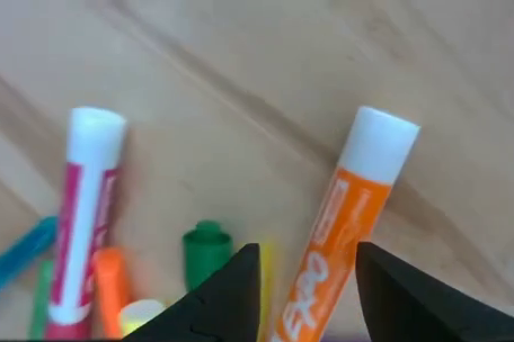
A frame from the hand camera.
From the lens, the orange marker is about 12 centimetres away.
